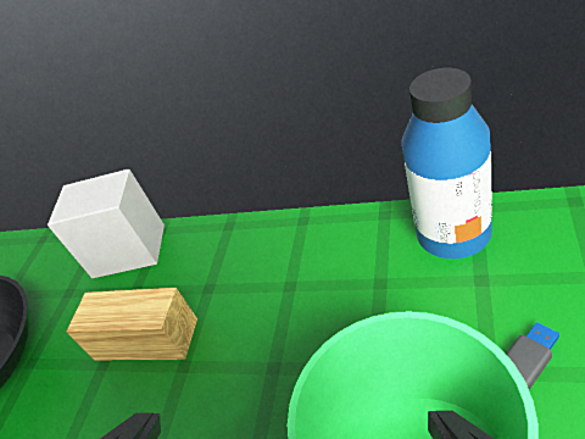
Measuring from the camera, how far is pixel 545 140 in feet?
5.238

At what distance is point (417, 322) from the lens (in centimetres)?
22.7

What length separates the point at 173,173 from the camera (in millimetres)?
1994

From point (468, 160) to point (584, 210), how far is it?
0.105 m

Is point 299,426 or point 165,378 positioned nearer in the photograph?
point 299,426

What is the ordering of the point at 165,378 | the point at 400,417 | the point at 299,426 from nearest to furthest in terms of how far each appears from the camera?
the point at 299,426
the point at 400,417
the point at 165,378

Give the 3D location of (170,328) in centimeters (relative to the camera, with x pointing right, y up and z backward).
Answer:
(-7.3, -6.5, -32.1)

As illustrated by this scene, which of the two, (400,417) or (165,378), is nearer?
(400,417)

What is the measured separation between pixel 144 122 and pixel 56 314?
2.046 metres

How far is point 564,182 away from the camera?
146.7cm

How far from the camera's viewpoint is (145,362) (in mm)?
343

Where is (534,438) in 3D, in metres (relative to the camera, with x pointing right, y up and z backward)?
(0.080, -0.073, -0.181)

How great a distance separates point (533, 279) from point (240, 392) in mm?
180

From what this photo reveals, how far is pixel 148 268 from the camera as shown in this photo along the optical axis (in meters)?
0.404

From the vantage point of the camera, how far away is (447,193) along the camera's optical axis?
0.297 m

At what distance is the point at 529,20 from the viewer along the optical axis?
2.068 meters

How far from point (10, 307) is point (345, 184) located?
4.493ft
